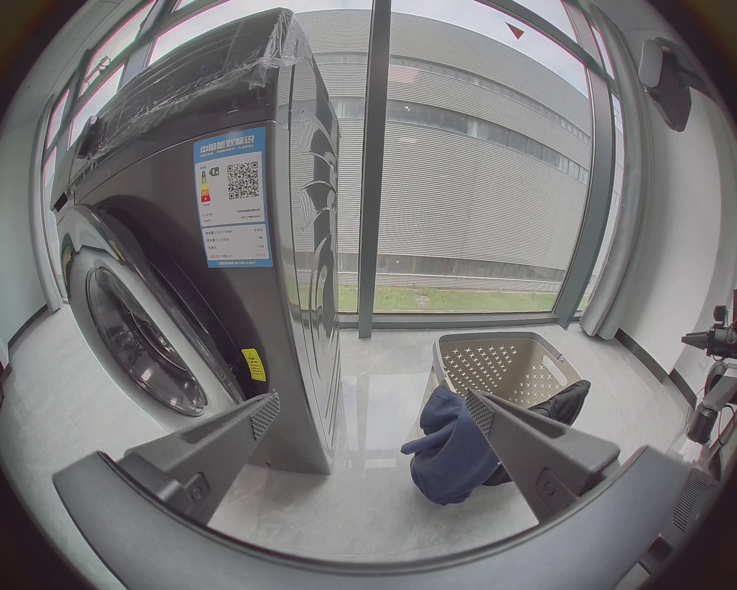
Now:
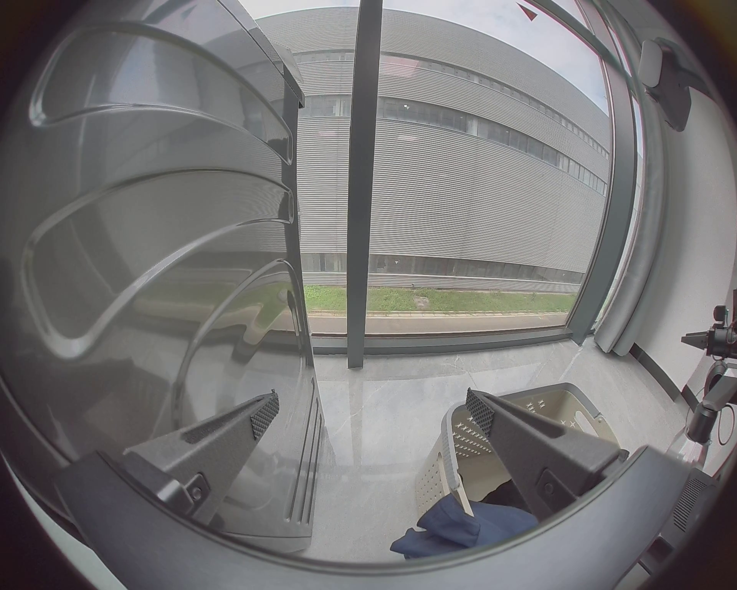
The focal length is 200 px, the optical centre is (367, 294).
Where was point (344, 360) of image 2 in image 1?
[356, 332]
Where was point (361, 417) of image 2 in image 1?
[370, 374]
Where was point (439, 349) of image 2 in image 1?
[435, 325]
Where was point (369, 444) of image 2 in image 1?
[377, 393]
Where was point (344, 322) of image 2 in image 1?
[355, 301]
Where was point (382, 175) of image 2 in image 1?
[386, 177]
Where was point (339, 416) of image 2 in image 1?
[352, 373]
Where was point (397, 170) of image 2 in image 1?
[399, 177]
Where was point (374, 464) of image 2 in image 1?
[383, 408]
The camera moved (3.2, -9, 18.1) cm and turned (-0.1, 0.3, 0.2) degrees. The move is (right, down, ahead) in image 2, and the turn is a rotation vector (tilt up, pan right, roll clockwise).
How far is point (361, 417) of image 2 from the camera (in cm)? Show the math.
In image 1: (370, 374)
Lens distortion: too large to triangulate
Estimated depth ~ 62.1 cm
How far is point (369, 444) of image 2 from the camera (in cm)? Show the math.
In image 1: (377, 393)
Lens distortion: too large to triangulate
Estimated depth ~ 53.2 cm
